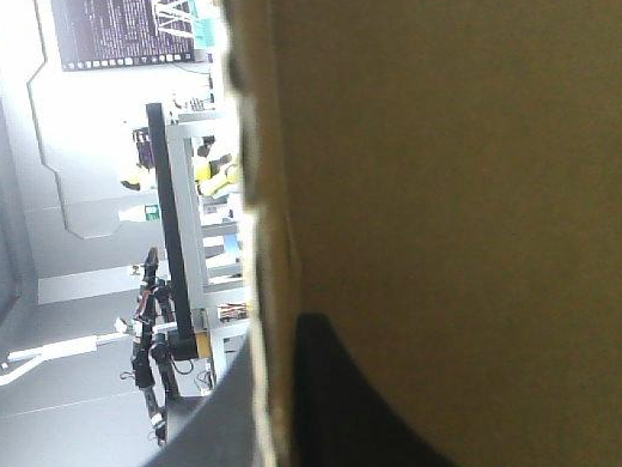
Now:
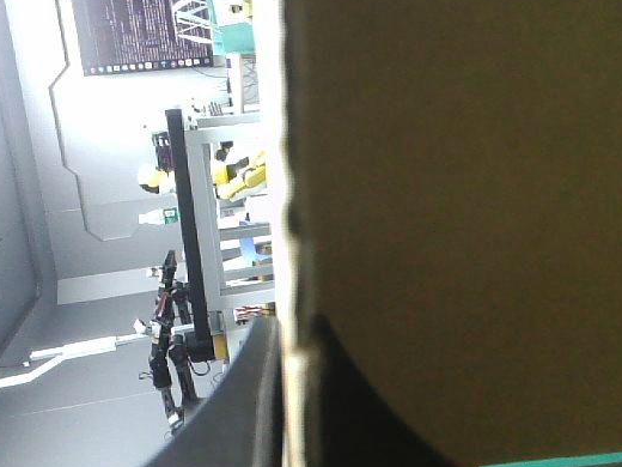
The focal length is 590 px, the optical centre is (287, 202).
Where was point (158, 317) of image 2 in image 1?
[140, 316]
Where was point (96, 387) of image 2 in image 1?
[77, 387]
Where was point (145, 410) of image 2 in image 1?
[127, 410]
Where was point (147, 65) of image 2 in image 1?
[127, 60]
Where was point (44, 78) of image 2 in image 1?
[22, 75]
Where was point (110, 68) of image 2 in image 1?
[89, 64]
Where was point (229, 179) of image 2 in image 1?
[211, 175]
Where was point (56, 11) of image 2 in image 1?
[33, 5]
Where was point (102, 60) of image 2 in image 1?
[81, 56]
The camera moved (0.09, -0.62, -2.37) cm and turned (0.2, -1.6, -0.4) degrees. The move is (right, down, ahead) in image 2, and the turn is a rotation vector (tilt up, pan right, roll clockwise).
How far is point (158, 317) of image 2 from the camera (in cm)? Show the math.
Same point in image 1: (140, 316)
Lens distortion: small
With the camera's turn undone = (140, 316) rotated by (-0.2, 1.6, 0.4) degrees = (156, 316)
Disparity in x = 156 − 158 = -2 px, too small to triangulate
Depth ≈ 206.8 cm
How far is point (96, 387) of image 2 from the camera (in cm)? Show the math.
Same point in image 1: (77, 387)
Lens distortion: small
With the camera's turn undone = (77, 387) rotated by (-0.2, 1.6, 0.4) degrees = (94, 386)
Disparity in x = 94 − 96 = -2 px, too small to triangulate
Depth ≈ 410.9 cm
